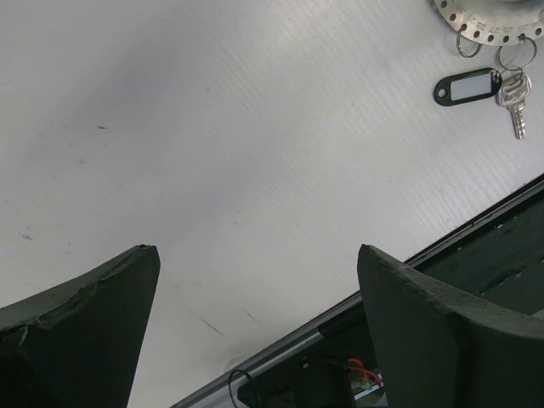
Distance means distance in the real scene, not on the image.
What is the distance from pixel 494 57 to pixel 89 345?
31.2 centimetres

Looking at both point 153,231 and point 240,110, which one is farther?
point 153,231

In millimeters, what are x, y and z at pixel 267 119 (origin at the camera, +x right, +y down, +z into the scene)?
(-4, -66, 288)

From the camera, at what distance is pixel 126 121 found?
284 mm

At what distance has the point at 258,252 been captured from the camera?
1.135ft

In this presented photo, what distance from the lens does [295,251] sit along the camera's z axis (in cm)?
34.7

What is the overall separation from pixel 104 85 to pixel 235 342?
0.287m

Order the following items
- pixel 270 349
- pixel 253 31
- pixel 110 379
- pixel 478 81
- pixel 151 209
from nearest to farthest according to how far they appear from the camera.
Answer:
pixel 110 379, pixel 253 31, pixel 478 81, pixel 151 209, pixel 270 349

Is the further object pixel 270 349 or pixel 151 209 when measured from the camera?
pixel 270 349

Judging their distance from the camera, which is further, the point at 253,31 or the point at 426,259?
the point at 426,259

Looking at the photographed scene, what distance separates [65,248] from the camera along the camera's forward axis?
0.337 m

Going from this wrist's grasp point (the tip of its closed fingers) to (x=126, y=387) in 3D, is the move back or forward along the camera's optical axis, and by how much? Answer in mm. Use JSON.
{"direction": "back", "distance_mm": 35}

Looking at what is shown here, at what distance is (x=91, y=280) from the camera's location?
0.323ft

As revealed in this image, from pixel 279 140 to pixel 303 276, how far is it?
0.140 meters

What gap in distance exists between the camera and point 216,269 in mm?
354

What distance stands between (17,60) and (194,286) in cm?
23.9

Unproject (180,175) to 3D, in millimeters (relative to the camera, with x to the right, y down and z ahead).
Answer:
(-77, -24, 307)

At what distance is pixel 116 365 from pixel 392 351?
0.082 metres

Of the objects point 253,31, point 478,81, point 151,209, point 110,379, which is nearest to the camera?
point 110,379

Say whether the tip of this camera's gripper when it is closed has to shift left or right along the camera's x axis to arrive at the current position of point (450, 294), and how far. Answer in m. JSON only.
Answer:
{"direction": "right", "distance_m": 0.052}

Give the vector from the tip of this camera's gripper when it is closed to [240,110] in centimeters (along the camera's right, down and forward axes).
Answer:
(-1.8, -9.1, 13.5)

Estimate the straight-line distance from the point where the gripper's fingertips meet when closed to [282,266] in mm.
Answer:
210

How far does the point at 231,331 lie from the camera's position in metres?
0.393

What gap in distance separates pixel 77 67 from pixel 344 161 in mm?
216

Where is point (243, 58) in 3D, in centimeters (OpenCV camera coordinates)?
(-2.1, -10.5, 26.7)

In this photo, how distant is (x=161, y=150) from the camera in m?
0.296

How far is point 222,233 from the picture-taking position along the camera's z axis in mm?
335
